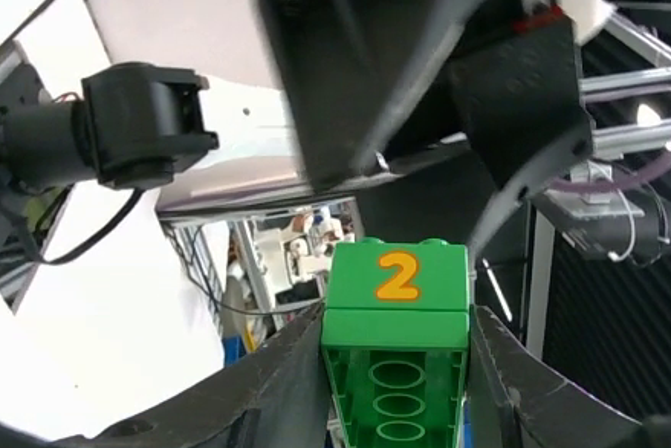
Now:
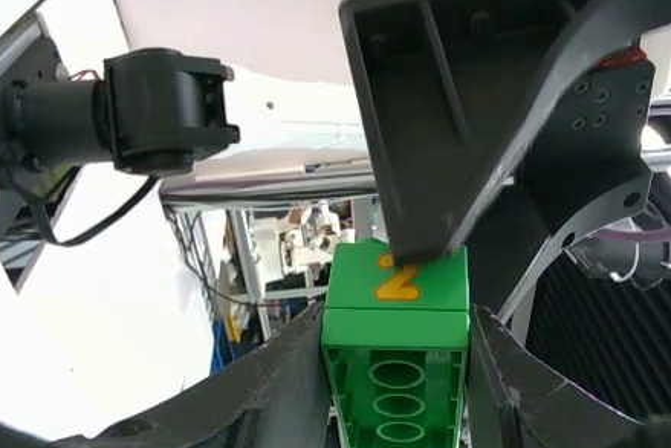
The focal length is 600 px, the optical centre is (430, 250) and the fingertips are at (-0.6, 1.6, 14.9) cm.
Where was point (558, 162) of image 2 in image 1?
[507, 127]
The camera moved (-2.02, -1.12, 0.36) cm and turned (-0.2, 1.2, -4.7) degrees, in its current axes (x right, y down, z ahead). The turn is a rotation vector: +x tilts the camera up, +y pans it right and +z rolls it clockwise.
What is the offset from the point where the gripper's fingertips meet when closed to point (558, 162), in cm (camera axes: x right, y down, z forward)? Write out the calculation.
In image 1: (507, 127)
Lens distortion: small
With the camera's turn undone = (507, 127) rotated by (0.2, -1.2, 4.7) degrees = (504, 131)
Parallax in x = 504 − 558 = -54 px
Pixels from centre = 504 − 430 = 74 px
Depth = (focal length × move right − pixels from centre × move ahead) ÷ parallax = (600 × (-2.02) − 74 × 0.36) ÷ (-54) = (-1212 − 26.64) ÷ (-54) = -1238.64 ÷ (-54) = 22.9 cm
Right of the camera = (x − centre x) × depth ÷ focal length = (558 − 430) × 22.9 ÷ 600 = 4.9 cm
Down from the camera = (y − centre y) × depth ÷ focal length = (162 − 250) × 22.9 ÷ 600 = -3.4 cm
From the fingertips = (right, down, depth) − fingertips = (4.9, -3.4, 22.9) − (-0.6, 1.6, 14.9) = (5.5, -5.0, 8.0) cm
Would the fingertips close on that exact spot? no
